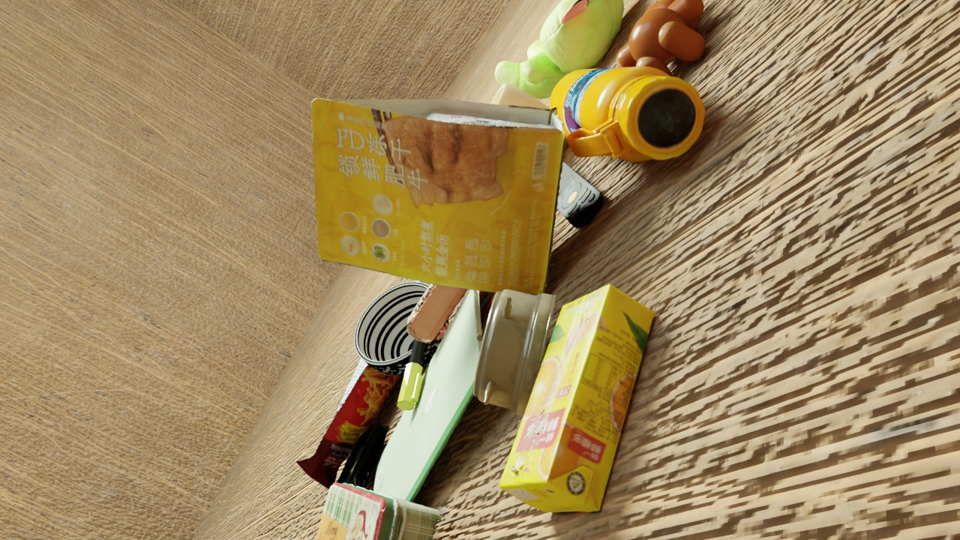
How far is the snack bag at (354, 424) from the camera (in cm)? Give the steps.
Opposite edges: (379, 372), (311, 478)
True size ≈ 16.7 cm
Apparent size = √((379 − 311)² + (478 − 372)²) = 126 px
Focal length ≈ 690 px
Distance = focal length × true size / apparent size = 690 × 16.7 / 126 = 91.5 cm
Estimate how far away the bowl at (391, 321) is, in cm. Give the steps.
Opposite edges: (399, 284), (399, 375)
True size ≈ 11.3 cm
Apparent size = 375 − 284 = 91 px
Distance = focal length × true size / apparent size = 690 × 11.3 / 91 = 85.7 cm
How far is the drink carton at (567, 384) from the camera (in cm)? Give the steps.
Opposite edges: (618, 290), (544, 511)
True size ≈ 14.5 cm
Apparent size = √((618 − 544)² + (511 − 290)²) = 233 px
Distance = focal length × true size / apparent size = 690 × 14.5 / 233 = 42.9 cm
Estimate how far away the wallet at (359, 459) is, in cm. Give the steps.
Opposite edges: (378, 422), (353, 485)
True size ≈ 8.1 cm
Apparent size = √((378 − 353)² + (485 − 422)²) = 68 px
Distance = focal length × true size / apparent size = 690 × 8.1 / 68 = 82.2 cm
